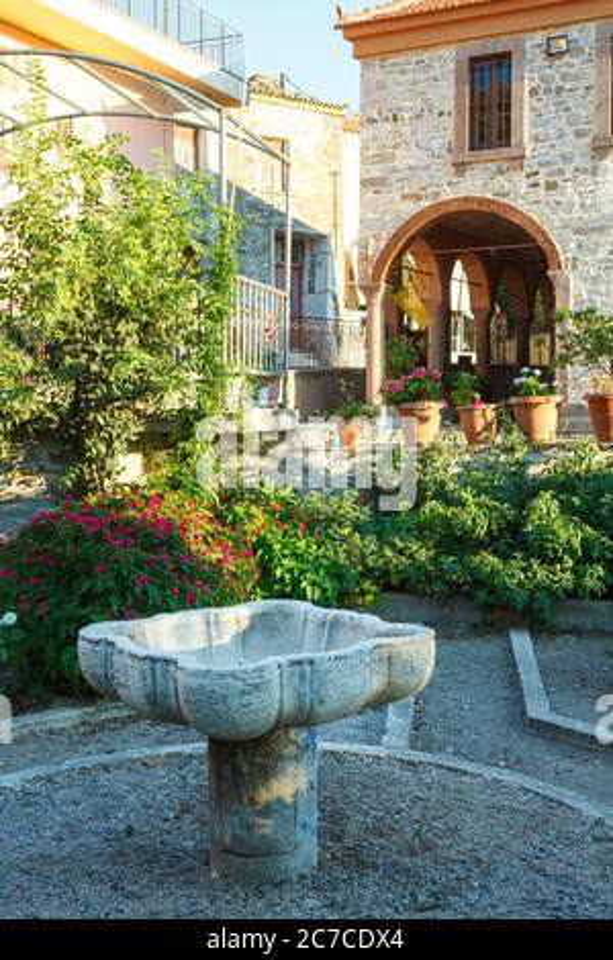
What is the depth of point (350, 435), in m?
11.734
